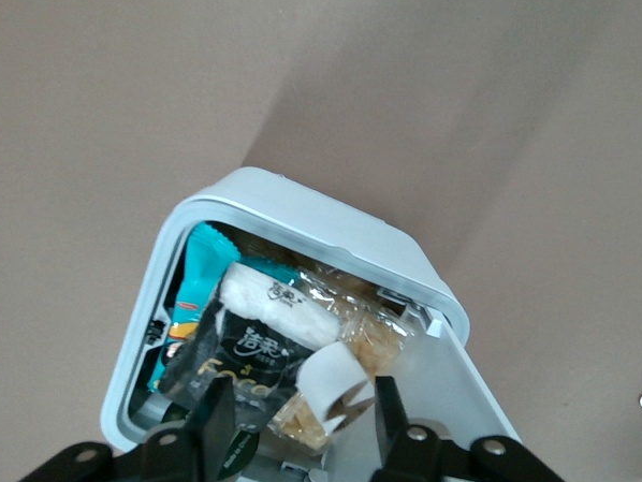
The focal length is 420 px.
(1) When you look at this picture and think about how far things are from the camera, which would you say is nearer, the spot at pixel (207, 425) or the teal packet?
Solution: The spot at pixel (207, 425)
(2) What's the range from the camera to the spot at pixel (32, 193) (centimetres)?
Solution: 29.8 centimetres
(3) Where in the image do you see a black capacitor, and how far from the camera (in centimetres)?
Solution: Not in view
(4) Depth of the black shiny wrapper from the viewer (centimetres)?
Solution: 17.0 centimetres
